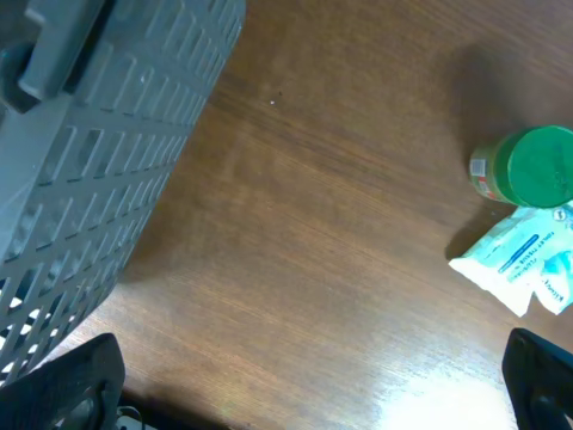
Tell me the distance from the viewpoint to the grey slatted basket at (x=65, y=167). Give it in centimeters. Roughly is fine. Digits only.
18
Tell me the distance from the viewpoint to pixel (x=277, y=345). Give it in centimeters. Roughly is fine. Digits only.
42
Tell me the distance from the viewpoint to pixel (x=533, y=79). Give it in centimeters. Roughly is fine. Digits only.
36
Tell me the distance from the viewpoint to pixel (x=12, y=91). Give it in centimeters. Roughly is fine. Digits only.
14
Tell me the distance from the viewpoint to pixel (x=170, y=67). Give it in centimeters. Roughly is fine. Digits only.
24
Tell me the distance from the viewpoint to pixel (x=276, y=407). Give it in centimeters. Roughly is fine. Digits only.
42
